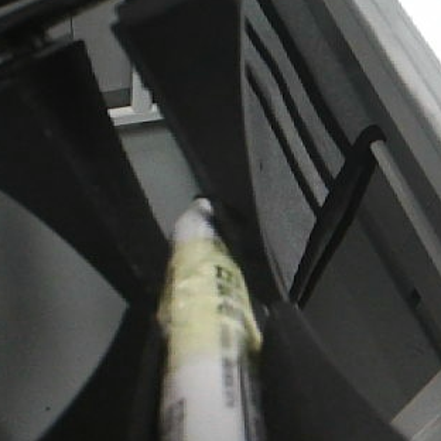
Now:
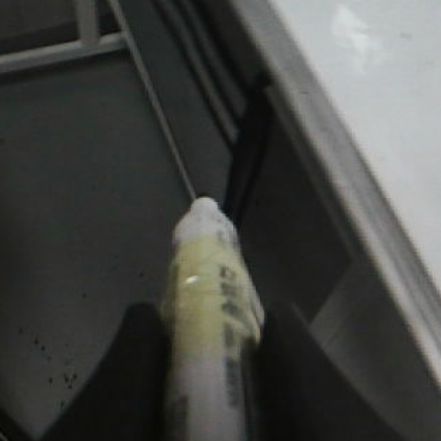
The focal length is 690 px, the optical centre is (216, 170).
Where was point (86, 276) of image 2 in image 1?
hidden
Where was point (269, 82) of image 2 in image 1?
[418, 123]
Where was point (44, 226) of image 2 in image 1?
[79, 297]
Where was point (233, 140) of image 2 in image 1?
[321, 200]
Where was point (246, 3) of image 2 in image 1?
[392, 41]
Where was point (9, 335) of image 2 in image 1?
[35, 411]
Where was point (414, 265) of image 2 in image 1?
out of view
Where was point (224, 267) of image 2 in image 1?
moved
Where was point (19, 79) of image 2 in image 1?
hidden
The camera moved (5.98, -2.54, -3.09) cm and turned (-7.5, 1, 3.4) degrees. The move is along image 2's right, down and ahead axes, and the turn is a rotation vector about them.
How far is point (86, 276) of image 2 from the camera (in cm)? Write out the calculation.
Same point in image 1: hidden, so can't triangulate
Depth ≈ 119.5 cm
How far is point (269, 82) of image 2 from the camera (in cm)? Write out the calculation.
Same point in image 1: (418, 123)
Lens distortion: small
With the camera's turn undone = (418, 123) rotated by (7.5, -1, -3.4) degrees = (403, 20)
Parallax in x = 403 - 269 = 134 px
Pixels from centre = 403 - 216 = 187 px
Depth = (focal length * move right - pixels from centre * move ahead) / parallax = (690 * 5.98 - 187 * (-3.09)) / 134 = (4126.2 - (-577.83)) / 134 = 4704.03 / 134 = 35.1 cm
